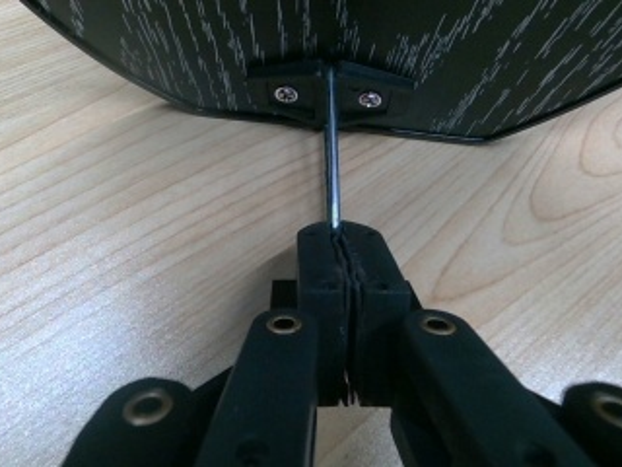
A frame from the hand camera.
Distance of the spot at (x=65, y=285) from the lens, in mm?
Around 107 millimeters.
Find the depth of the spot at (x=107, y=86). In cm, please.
Maybe 14.7 centimeters.
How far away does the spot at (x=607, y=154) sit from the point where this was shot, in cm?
Roughly 15.0 centimeters.
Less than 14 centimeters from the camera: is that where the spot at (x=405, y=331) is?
yes
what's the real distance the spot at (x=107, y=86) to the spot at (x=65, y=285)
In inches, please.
It comes to 3.0 inches.
